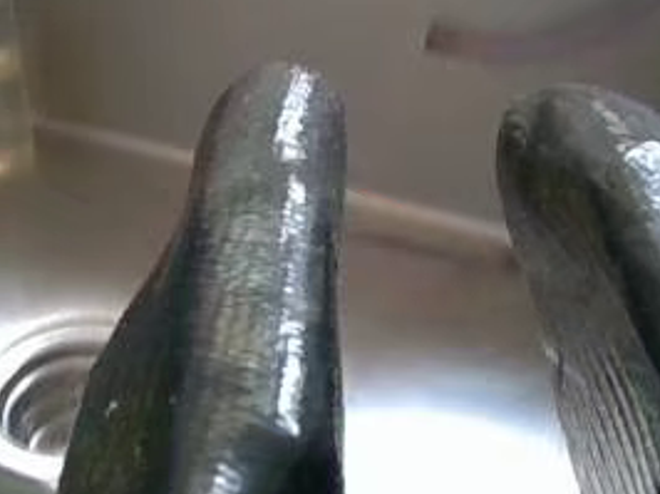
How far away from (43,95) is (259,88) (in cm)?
59.8

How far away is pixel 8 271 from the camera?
1.926 ft

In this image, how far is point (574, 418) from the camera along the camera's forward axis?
3.28 inches

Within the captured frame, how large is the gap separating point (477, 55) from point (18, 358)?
0.982 ft

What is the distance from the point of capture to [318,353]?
0.207 feet

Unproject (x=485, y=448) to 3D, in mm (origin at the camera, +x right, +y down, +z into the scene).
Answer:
(77, 98, 504)

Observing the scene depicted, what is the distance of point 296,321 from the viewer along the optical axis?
6.3 cm

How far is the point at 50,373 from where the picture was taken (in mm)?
529

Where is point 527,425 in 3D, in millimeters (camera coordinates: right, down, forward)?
(100, 90, 517)

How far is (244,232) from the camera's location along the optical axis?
0.07m

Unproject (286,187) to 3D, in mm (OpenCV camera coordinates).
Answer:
(-3, -4, 74)

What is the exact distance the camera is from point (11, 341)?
1.785 ft

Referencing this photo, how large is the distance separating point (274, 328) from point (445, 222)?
571 millimetres

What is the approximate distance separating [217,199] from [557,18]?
0.49 meters

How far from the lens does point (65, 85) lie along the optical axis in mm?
671

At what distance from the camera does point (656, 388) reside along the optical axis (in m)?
0.06
